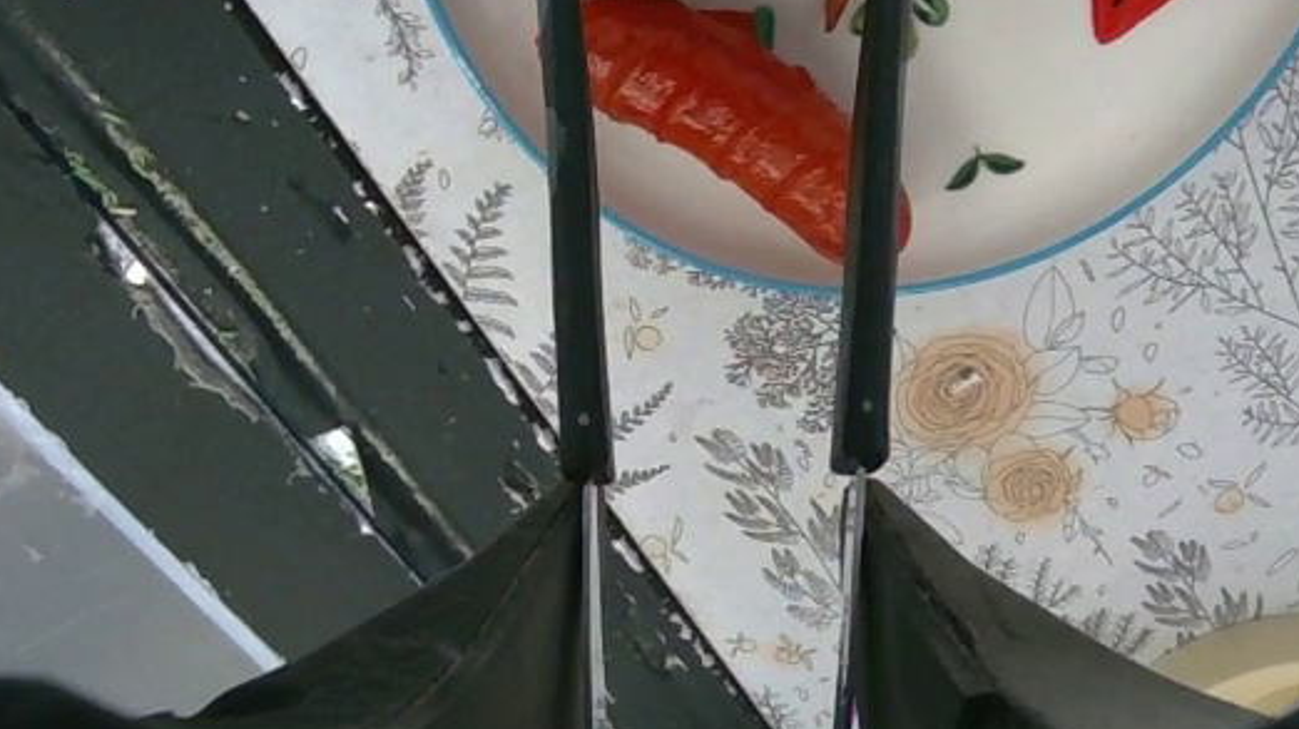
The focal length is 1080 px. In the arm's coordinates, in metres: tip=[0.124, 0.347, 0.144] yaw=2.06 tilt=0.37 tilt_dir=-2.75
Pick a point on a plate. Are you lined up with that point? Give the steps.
Plate: at (1063, 120)
Where the gripper would land: (707, 187)
Gap right in the picture ≈ 0.087 m
Gap up in the picture ≈ 0.012 m
Picture right, in the arm's axes = (cos(yaw), sin(yaw)) = (cos(2.06), sin(2.06)) = (-0.470, 0.883)
Picture up, in the arm's axes = (-sin(yaw), cos(yaw)) = (-0.883, -0.470)
Move = gap right × picture right + gap up × picture up = 0.087 × (-0.470, 0.883) + 0.012 × (-0.883, -0.470) = (-0.051, 0.071) m
Target = tip + move = (0.124, 0.347) + (-0.051, 0.071) = (0.073, 0.418) m
Distance to move = √((-0.051)² + 0.071²) = 0.087 m
Lined up (within 0.02 m)? 0.087 ≥ 0.02, so no
